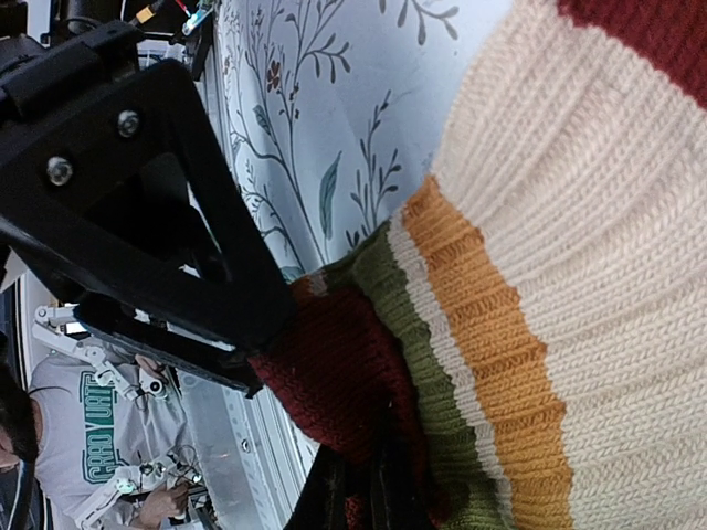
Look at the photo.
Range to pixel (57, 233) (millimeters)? 61 millimeters.
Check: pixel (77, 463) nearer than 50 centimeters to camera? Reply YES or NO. NO.
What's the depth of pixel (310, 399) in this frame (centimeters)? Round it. 8 centimeters.
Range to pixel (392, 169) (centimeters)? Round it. 10 centimeters.
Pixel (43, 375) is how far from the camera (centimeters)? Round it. 70 centimeters.
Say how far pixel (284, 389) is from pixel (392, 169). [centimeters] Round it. 6 centimeters.
